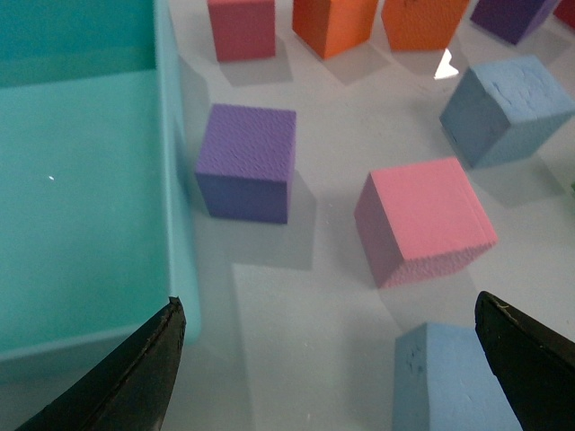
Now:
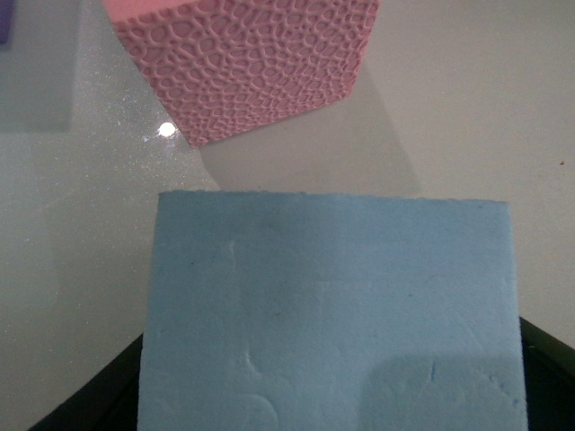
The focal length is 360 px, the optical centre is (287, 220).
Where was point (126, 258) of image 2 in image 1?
[340, 342]
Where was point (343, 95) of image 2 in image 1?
[453, 272]
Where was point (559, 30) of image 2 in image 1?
[562, 248]
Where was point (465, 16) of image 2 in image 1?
[512, 234]
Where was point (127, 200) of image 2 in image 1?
[340, 311]
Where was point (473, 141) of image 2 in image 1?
[519, 302]
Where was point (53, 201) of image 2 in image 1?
[302, 306]
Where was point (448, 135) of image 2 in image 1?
[506, 297]
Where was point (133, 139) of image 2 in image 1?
[342, 279]
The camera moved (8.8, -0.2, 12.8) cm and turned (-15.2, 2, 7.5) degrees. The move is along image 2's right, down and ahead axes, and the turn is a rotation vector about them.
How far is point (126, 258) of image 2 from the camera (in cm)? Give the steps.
In image 1: (340, 342)
Lens distortion: small
Corrected for the turn = (340, 342) rotated by (15.2, -2, -7.5) degrees = (333, 235)
Disparity in x = 333 - 126 = 207 px
Pixels from centre = 333 - 287 = 46 px
Depth = (focal length * move right - pixels from centre * move ahead) / disparity = (360 * 8.8 - 46 * 12.8) / 207 = (3168 - 588.8) / 207 = 2579.2 / 207 = 12.5 cm
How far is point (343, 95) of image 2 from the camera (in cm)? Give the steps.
In image 1: (453, 272)
Lens distortion: small
Corrected for the turn = (453, 272) rotated by (15.2, -2, -7.5) degrees = (438, 155)
Disparity in x = 438 - 343 = 95 px
Pixels from centre = 438 - 287 = 151 px
Depth = (focal length * move right - pixels from centre * move ahead) / disparity = (360 * 8.8 - 151 * 12.8) / 95 = (3168 - 1932.8) / 95 = 1235.2 / 95 = 13.0 cm
